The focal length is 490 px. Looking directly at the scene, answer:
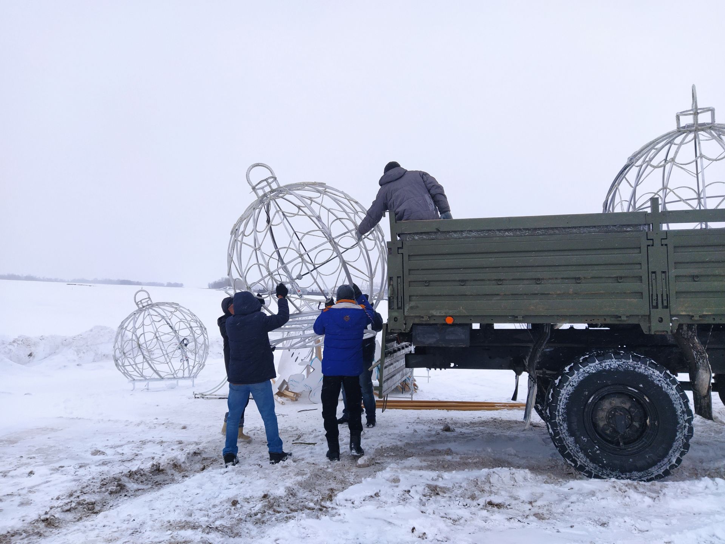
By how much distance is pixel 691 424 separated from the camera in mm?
3779

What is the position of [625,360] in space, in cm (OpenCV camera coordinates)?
(211, 71, 389)

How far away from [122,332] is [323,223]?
6604 millimetres

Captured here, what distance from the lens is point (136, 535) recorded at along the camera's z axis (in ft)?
10.1

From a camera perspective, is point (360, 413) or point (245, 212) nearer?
point (360, 413)

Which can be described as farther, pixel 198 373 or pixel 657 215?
pixel 198 373

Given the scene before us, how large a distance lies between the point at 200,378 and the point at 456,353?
8.31 metres

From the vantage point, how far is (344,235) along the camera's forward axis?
6.23 meters

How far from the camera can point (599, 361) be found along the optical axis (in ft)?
12.9

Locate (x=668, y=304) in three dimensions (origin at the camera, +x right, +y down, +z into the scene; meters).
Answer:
(2.36, 0.25, 3.74)

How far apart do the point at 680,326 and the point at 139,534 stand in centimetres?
434

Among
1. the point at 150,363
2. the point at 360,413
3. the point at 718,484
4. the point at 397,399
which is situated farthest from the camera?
the point at 150,363

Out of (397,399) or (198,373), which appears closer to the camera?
(397,399)

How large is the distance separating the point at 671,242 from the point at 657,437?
152 centimetres

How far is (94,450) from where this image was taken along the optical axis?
206 inches

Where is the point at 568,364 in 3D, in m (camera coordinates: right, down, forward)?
(1.74, 0.78, 4.09)

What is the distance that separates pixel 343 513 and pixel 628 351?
2.62 meters

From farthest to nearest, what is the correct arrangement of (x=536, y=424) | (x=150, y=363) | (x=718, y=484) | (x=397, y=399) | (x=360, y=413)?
(x=150, y=363)
(x=397, y=399)
(x=536, y=424)
(x=360, y=413)
(x=718, y=484)

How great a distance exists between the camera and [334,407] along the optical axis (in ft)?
15.5

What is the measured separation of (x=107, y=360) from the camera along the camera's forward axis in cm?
1369

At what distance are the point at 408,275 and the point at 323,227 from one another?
1.99 m

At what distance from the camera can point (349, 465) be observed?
4422 millimetres

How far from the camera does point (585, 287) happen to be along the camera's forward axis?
12.7 ft
